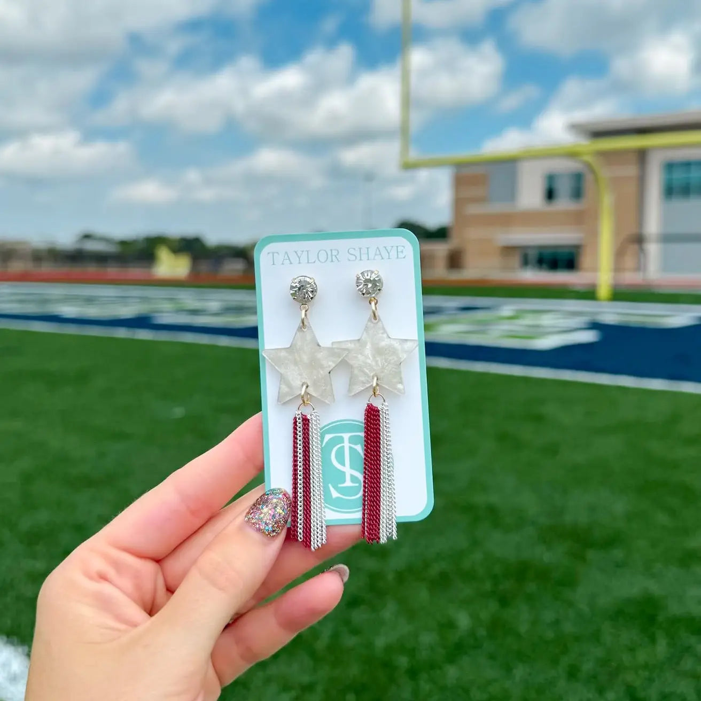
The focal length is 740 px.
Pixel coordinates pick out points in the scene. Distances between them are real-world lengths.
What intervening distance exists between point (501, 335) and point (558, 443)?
4329 mm

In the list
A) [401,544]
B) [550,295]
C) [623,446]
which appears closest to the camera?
[401,544]

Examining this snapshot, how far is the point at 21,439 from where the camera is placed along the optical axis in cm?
396

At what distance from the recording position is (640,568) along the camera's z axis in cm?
233

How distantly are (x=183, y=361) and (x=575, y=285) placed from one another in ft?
50.0

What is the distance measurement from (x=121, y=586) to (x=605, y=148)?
11.9 m

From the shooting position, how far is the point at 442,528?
2660 millimetres

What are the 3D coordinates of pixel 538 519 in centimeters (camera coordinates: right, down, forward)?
(69, 62, 274)

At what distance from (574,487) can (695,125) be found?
79.7 ft

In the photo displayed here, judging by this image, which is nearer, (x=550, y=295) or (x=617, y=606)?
(x=617, y=606)

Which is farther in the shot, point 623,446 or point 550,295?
point 550,295

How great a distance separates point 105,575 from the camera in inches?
40.1

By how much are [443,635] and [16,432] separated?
9.85 ft

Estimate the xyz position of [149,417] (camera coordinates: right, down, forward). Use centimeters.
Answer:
(-120, 40, 443)

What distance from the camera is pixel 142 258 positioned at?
29.9 metres

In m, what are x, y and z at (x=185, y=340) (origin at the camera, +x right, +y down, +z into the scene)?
(-1.77, -0.11, 7.96)

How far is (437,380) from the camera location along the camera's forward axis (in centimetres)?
545

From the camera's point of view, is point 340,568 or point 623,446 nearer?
point 340,568

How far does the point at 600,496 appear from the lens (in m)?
2.96

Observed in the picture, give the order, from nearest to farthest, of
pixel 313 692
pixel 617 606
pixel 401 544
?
pixel 313 692
pixel 617 606
pixel 401 544

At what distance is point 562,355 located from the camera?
6.47 m

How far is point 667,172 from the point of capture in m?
24.7

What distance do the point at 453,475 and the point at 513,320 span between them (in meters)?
6.56
